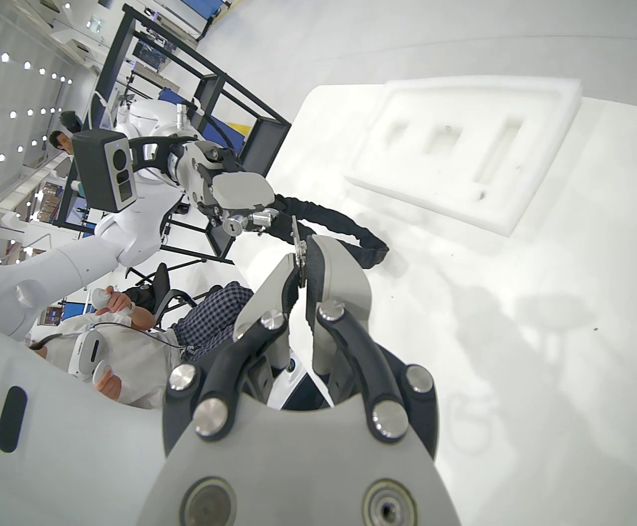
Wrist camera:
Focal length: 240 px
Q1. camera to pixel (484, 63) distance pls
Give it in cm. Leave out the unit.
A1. 93.0

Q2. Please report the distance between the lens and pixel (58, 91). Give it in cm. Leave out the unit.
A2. 416.4

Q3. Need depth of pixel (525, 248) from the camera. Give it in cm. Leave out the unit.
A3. 29.0

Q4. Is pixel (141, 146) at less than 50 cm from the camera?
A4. yes

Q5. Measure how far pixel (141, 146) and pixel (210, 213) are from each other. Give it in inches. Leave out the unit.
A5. 4.2

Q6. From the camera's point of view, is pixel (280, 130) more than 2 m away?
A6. no

